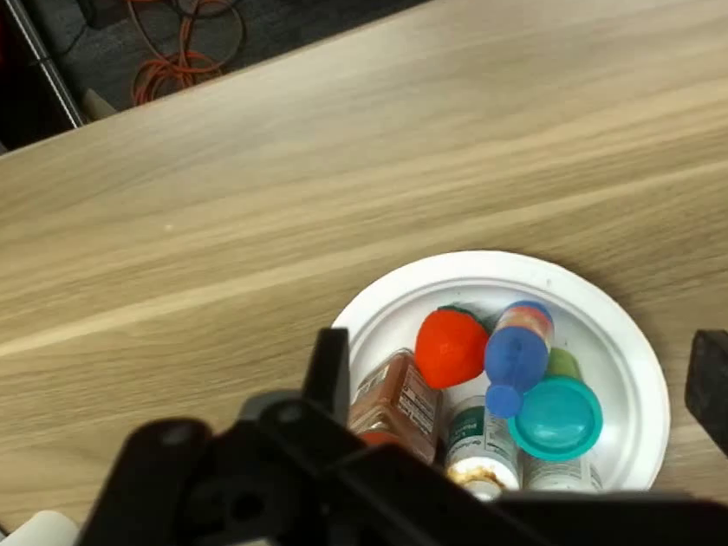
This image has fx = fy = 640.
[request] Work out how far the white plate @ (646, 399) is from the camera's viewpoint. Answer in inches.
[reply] 14.4 in
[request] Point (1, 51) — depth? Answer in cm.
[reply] 145.8 cm
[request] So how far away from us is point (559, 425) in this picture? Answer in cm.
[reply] 34.5 cm
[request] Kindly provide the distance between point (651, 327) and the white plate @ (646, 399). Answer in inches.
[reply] 1.7 in
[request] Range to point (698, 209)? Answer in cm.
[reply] 34.4 cm
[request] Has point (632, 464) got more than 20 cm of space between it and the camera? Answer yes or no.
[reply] yes
